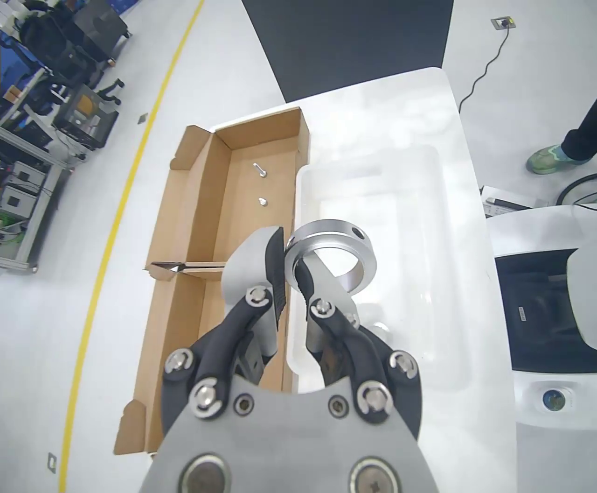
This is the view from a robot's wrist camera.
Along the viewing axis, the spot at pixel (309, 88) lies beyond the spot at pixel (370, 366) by 100.2cm.
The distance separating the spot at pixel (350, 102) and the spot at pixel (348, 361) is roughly 55.5cm.
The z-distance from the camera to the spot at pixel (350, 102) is 48.0cm.
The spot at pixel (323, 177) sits 37.9cm from the camera.
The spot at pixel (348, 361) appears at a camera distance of 7.4cm.
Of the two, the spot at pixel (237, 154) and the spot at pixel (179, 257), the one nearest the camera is the spot at pixel (179, 257).
